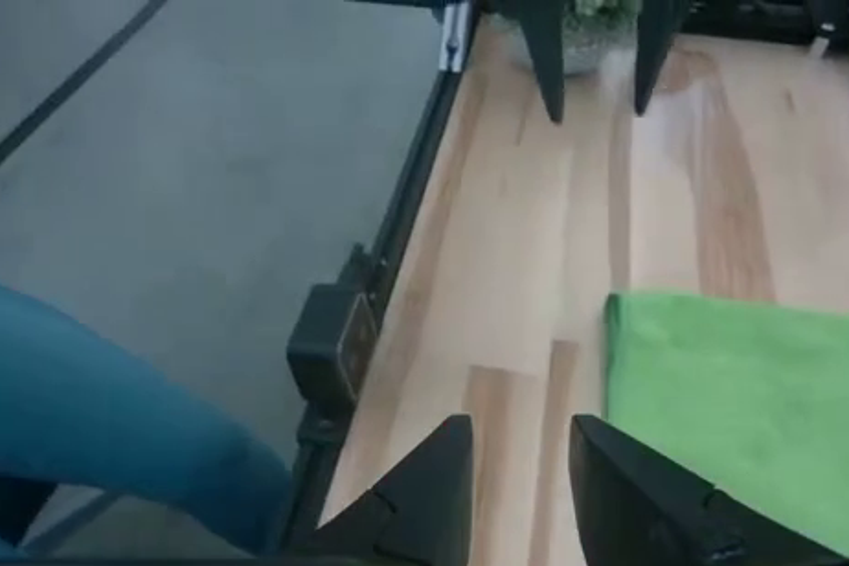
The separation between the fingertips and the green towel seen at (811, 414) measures 27.5 cm.
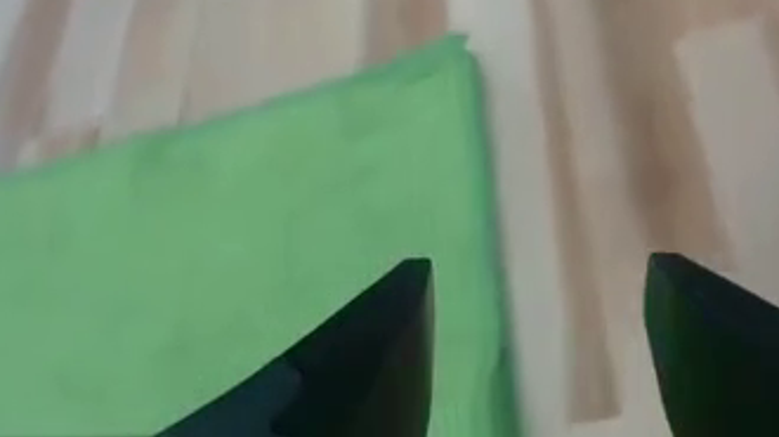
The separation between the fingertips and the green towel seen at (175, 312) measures 21.6 cm.
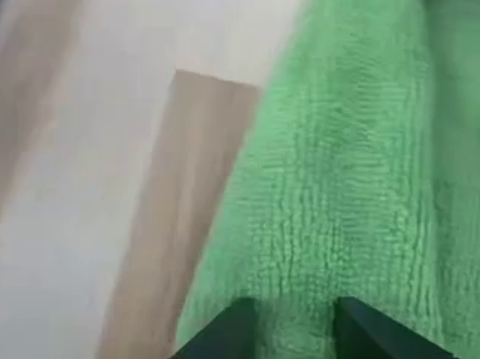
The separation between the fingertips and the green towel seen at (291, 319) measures 0.3 cm.
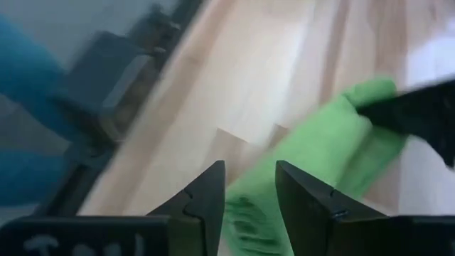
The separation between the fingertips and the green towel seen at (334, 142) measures 10.0 cm.
